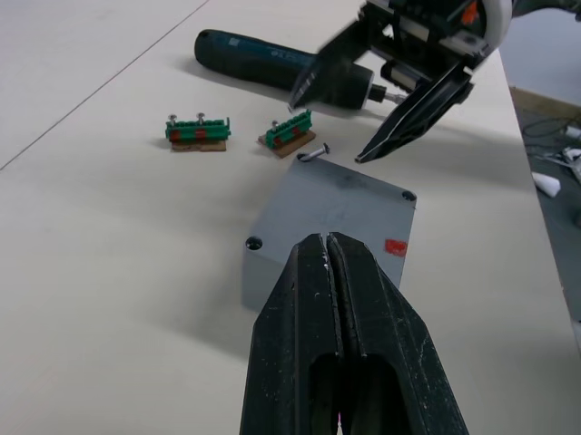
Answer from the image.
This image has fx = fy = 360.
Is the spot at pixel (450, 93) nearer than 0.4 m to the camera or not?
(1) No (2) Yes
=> 2
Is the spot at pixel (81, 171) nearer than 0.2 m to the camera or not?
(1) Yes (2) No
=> 2
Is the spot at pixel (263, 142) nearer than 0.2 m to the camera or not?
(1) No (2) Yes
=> 1
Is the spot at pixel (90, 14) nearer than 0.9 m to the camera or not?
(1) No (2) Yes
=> 2
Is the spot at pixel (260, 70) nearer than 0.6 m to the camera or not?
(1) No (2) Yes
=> 2
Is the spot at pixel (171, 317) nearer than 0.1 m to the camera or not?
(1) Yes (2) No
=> 2
